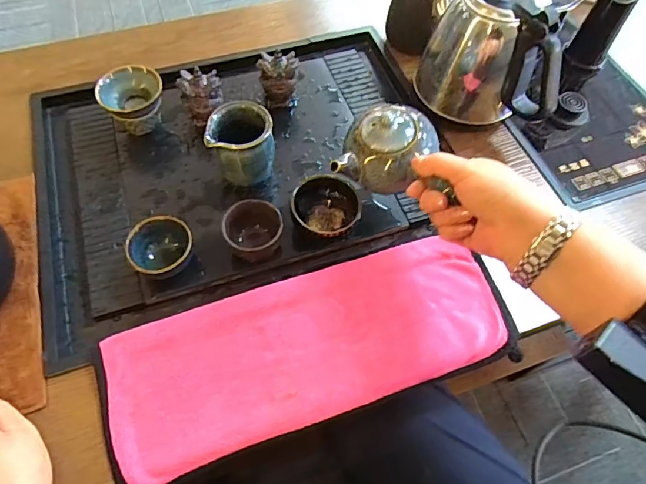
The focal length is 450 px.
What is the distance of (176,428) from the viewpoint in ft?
1.265

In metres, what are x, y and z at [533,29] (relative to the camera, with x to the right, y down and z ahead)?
(0.215, -0.218, 0.463)

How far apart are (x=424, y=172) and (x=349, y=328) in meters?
0.162

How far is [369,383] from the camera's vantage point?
0.414 meters

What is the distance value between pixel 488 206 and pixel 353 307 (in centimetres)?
16.7

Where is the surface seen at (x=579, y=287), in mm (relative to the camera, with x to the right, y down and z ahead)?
(174, 31, 305)

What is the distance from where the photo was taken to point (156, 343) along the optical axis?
1.381 feet

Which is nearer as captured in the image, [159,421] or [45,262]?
[159,421]

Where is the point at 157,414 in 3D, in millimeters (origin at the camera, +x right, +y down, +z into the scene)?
(-142, 149, 389)

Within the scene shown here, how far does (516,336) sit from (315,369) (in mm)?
199

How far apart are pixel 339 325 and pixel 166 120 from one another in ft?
1.187

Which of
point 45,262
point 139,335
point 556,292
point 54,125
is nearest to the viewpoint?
point 556,292

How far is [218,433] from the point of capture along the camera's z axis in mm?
388

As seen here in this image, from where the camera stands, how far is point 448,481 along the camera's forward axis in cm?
42.8

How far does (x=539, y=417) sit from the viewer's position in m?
0.900

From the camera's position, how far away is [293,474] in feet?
2.638

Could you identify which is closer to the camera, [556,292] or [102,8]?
[556,292]

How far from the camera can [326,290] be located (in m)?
0.451

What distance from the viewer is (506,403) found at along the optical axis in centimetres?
93.0

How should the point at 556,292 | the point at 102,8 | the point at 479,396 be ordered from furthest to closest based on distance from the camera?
the point at 102,8 → the point at 479,396 → the point at 556,292

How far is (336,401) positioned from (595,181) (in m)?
0.407

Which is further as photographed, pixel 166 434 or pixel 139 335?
pixel 139 335

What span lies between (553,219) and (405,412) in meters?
0.261
